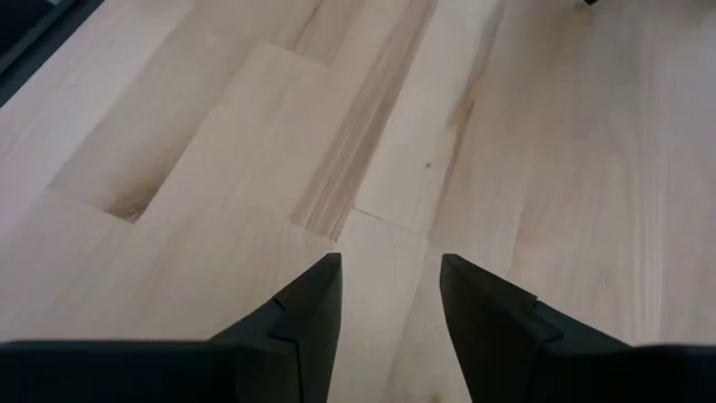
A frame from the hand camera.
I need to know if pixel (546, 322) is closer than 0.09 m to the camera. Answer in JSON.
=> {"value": true}
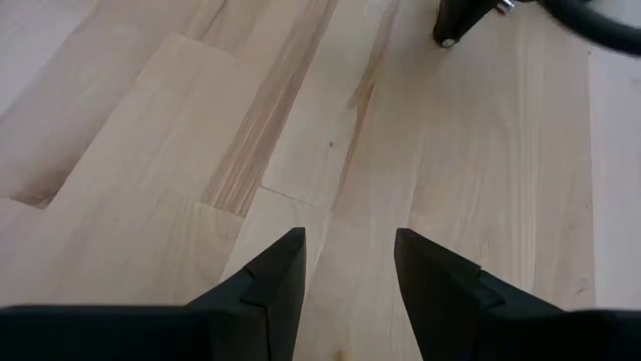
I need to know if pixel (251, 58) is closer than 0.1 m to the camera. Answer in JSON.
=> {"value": false}
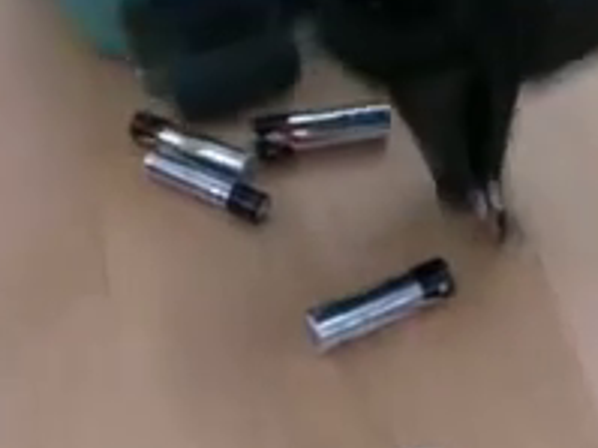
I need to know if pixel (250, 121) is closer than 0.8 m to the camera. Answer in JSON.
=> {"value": true}
